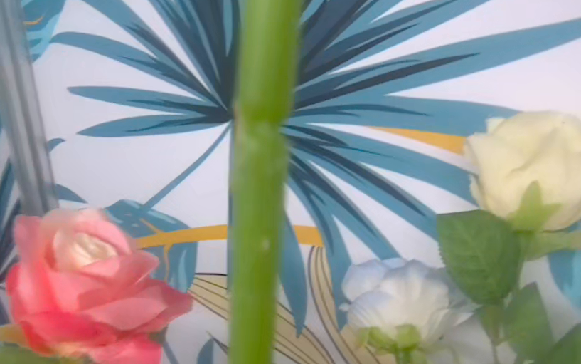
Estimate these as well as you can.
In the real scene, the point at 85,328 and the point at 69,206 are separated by forty-six centimetres, point to point.
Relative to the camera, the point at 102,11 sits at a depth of forty-seven centimetres.
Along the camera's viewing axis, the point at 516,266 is twenty-seven centimetres out.
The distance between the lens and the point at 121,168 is fifty-two centimetres.
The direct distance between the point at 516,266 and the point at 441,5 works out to sixteen centimetres.
